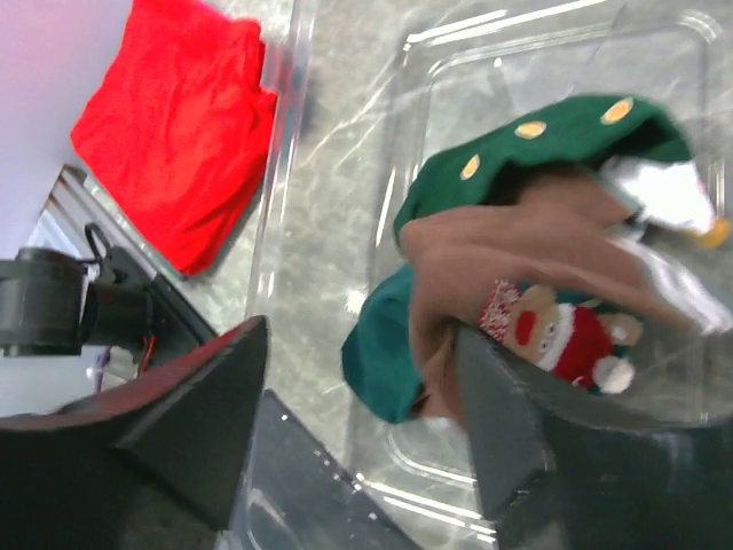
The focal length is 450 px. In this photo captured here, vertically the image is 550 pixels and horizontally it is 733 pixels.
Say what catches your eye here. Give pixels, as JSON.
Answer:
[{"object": "brown-toed sock", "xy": [537, 252]}]

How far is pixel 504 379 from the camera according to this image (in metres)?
0.093

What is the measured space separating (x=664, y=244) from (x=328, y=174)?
0.254 m

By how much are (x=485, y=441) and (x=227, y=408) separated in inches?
2.47

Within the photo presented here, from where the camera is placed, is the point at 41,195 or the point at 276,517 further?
the point at 41,195

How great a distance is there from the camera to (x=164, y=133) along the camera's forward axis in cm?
43.8

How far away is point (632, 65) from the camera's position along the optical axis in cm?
28.0

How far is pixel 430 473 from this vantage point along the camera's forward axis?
303 millimetres

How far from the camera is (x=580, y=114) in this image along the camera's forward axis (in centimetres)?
25.5

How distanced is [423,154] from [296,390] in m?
0.214

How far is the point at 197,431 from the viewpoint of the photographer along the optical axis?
0.301 feet

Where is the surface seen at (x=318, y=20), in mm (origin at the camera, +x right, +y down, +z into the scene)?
(-53, -238, 421)

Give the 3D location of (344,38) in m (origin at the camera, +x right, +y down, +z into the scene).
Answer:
(-0.028, -0.211, 0.403)

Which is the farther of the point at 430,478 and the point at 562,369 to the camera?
the point at 430,478

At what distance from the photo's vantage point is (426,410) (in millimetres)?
294

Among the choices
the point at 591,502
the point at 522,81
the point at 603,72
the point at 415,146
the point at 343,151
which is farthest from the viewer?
the point at 343,151

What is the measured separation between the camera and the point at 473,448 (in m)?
0.121
